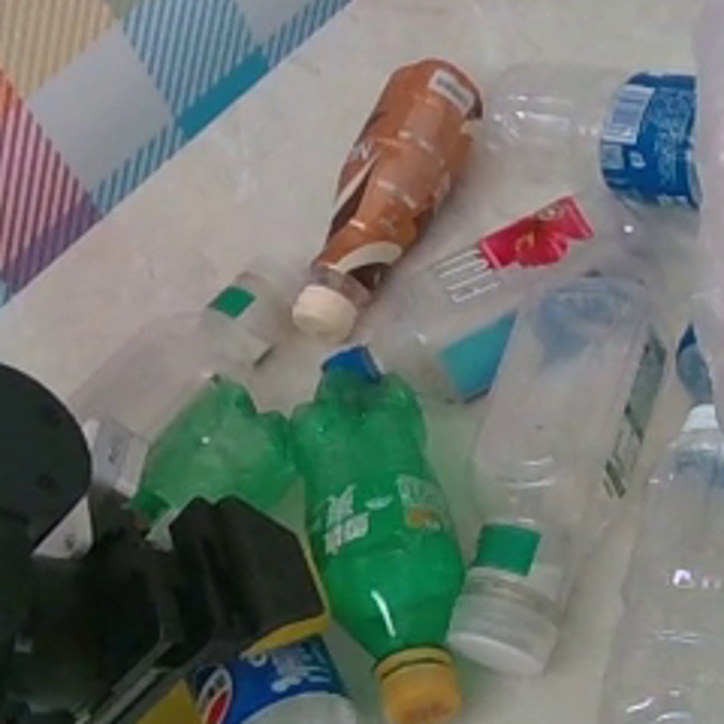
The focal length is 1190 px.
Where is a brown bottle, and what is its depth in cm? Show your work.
Pixel: (402, 170)
Endpoints: (311, 334), (456, 69)
Size in pixels = sqrt((456 - 311)^2 + (334 - 69)^2) = 302 px
Real size ≈ 16.7 cm
Depth = focal length * real size / size in pixels = 1190 * 16.7 / 302 = 65.8 cm
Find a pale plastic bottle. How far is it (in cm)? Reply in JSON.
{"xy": [710, 598], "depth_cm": 40.9}
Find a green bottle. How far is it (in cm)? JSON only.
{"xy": [381, 538], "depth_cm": 47.3}
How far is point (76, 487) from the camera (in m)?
0.356
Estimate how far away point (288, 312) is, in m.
0.650
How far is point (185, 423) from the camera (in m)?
0.572
